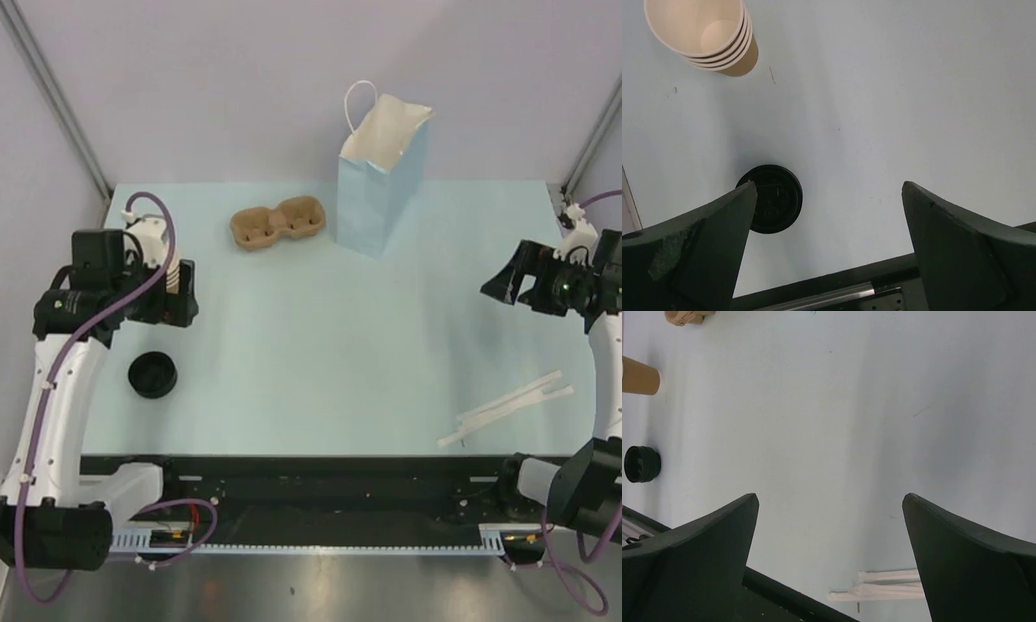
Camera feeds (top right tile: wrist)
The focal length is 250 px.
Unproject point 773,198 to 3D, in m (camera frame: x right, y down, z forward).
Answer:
(-0.080, 0.056, 0.350)

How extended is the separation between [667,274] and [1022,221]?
49.1 cm

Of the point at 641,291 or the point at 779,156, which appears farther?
the point at 779,156

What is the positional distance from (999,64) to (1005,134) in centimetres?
10.8

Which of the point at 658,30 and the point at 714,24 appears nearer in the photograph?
the point at 658,30

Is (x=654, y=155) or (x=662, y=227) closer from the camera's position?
(x=662, y=227)

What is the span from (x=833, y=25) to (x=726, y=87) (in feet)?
0.580

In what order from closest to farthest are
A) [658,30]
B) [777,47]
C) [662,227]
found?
[662,227] → [658,30] → [777,47]

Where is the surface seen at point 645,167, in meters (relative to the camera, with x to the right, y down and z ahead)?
(-0.270, 0.013, 0.364)

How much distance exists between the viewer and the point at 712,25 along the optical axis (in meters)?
0.312

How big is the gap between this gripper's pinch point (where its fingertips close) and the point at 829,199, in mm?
237

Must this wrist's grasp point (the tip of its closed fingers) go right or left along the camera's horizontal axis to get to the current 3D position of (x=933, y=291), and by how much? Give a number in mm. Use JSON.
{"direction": "right", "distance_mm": 45}

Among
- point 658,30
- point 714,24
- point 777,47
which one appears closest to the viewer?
point 658,30

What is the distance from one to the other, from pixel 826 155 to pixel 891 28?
0.678 feet

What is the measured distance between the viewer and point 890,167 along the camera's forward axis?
38.3 cm

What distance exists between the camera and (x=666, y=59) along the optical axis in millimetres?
353

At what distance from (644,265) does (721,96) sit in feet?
1.112

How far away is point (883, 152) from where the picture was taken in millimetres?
380

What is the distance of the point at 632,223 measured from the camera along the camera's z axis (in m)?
0.372

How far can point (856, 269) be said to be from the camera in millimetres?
398

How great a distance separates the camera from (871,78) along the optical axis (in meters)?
0.370

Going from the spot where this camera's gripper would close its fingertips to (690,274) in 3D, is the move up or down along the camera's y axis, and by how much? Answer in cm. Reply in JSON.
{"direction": "down", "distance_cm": 2.0}

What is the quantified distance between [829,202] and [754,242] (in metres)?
0.128

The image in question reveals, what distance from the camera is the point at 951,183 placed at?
0.390 m

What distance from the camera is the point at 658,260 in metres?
0.066

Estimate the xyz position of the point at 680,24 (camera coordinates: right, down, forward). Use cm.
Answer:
(-16.4, -14.5, 27.2)

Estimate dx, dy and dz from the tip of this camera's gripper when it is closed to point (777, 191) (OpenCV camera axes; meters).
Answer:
(-0.072, 0.029, 0.199)
